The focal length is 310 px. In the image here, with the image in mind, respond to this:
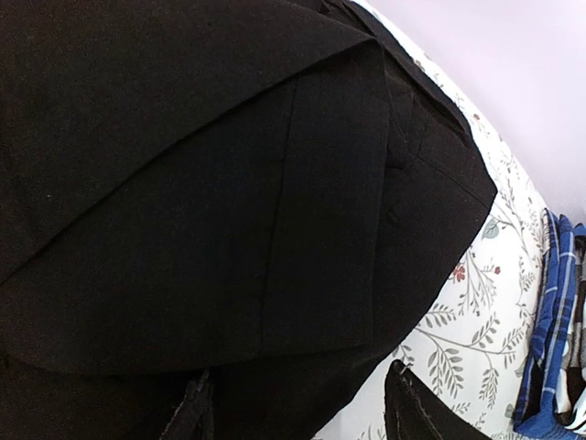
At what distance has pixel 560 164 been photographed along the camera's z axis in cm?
25.4

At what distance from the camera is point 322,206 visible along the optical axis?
0.116m

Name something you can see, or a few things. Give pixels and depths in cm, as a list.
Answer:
- folded-in sleeve [320,211]: 11.5 cm
- blue checked cloth [549,339]: 17.7 cm

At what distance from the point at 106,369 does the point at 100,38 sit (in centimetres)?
10.4

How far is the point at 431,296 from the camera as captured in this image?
152 mm

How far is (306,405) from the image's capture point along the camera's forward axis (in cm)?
10.8

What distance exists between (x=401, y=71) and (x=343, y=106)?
118 mm

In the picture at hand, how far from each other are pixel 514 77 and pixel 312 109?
0.848ft

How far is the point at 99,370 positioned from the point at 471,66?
35.6 cm

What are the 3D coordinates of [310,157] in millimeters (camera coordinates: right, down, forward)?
(6, -23, 114)

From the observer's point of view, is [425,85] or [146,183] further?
[425,85]

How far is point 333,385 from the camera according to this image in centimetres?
11.5

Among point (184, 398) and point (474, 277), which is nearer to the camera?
point (184, 398)

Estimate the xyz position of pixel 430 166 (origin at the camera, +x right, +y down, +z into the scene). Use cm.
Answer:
(8.5, -3.2, 18.0)

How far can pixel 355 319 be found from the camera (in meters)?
0.118

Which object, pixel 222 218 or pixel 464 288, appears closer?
pixel 222 218

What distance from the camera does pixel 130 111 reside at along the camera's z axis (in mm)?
84

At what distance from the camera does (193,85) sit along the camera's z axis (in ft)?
0.305
